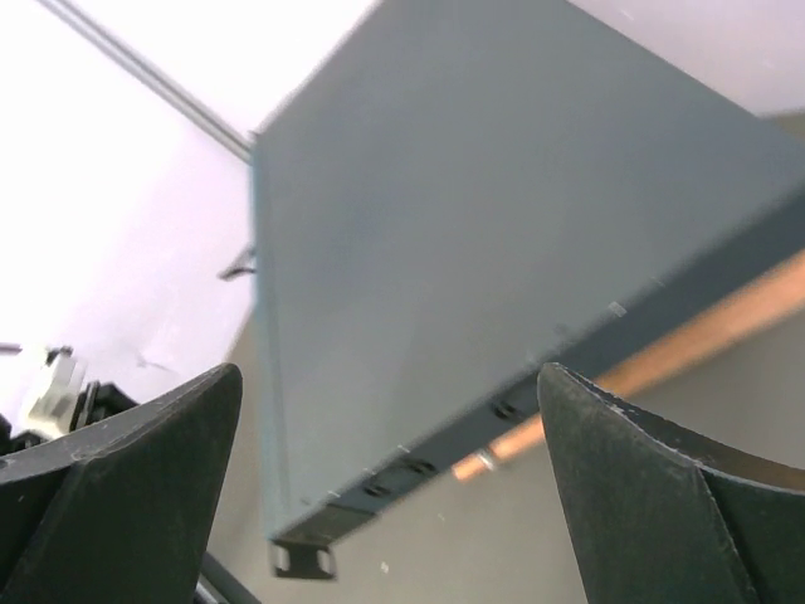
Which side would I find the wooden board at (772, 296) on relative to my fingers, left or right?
right
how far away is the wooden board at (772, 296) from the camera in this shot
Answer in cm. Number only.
42.6
